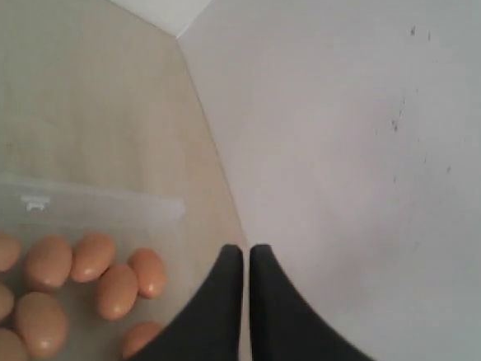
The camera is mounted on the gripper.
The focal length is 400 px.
> After going 0.5 m forward, am I still short of the brown egg seen at (41, 321)?
A. Yes
B. No
B. No
> Which horizontal and vertical shift centers the end effector on the brown egg seen at (41, 321)?
A. left 0.18 m and up 0.18 m
B. right 0.18 m and up 0.18 m
C. right 0.18 m and down 0.18 m
D. left 0.18 m and down 0.18 m
D. left 0.18 m and down 0.18 m
